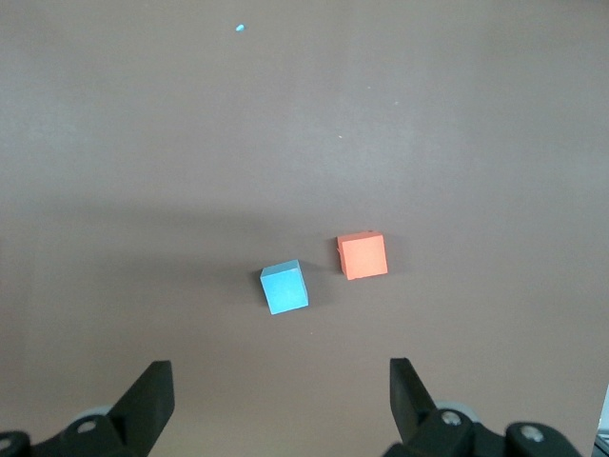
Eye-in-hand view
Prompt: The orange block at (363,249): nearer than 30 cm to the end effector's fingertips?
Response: No

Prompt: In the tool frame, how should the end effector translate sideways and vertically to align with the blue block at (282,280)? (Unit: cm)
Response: 2.2 cm left; 6.0 cm down

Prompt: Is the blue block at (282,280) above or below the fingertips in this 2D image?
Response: Above

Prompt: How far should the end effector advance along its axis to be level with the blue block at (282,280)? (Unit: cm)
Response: 38.4 cm

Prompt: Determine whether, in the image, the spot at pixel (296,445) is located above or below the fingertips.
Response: Below

